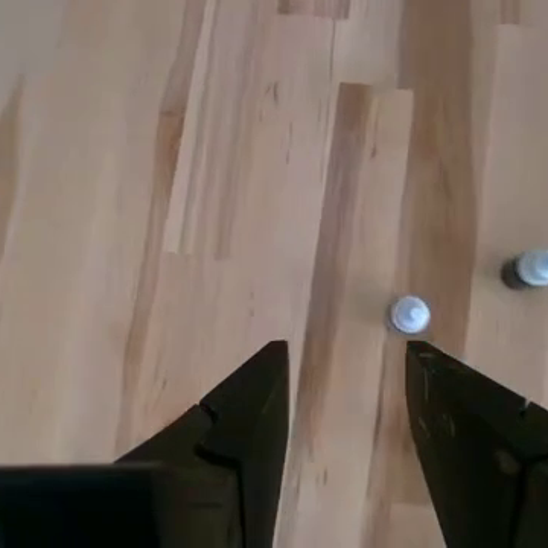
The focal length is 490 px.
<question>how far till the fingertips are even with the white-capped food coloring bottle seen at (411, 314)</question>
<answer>0.116 metres.</answer>
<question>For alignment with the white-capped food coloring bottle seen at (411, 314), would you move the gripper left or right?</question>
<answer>Right.</answer>
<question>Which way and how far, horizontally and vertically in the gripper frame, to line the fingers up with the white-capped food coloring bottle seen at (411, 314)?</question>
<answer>Right 0.040 metres, then down 0.043 metres.</answer>
